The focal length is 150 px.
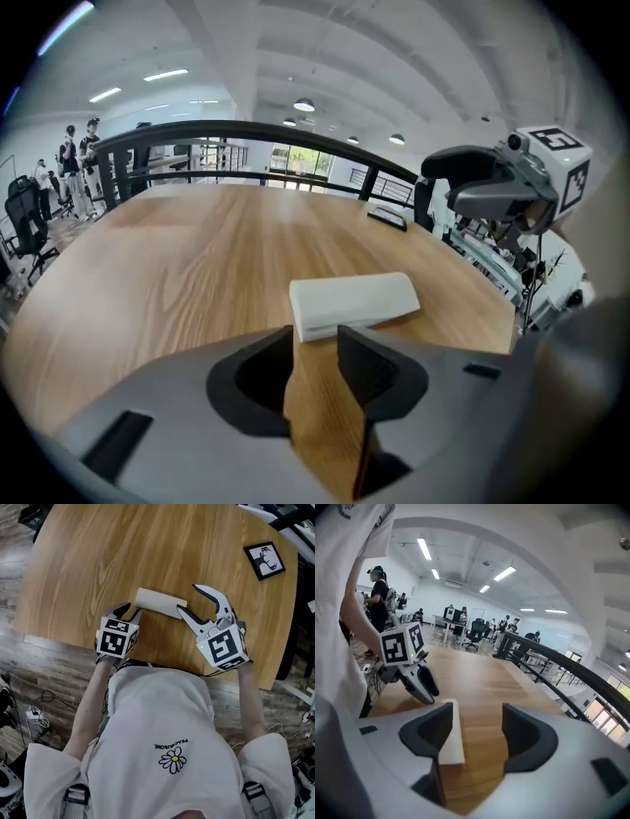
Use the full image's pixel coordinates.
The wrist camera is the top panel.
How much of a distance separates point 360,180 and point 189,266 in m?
7.404

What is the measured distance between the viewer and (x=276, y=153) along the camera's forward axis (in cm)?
519.3

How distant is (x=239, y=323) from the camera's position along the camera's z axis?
0.413 feet

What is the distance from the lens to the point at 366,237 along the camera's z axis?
0.353m

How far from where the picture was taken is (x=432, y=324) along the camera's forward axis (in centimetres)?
16.5

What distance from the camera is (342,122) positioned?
4.784 m

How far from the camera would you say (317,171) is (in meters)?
5.940

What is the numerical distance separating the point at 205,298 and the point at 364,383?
0.164 m

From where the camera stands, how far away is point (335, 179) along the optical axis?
6.246m

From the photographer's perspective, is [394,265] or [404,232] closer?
[394,265]

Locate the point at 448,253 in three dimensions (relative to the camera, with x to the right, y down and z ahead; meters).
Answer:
(0.476, 0.006, 0.424)

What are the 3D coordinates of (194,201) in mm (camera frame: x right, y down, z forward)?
(-329, -139, 330)

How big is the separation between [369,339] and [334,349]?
0.213 ft

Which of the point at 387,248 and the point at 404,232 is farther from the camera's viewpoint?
the point at 404,232

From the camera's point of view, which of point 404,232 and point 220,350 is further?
point 404,232

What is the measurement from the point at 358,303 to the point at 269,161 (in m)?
6.691

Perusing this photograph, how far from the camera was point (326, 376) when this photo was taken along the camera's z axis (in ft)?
0.342
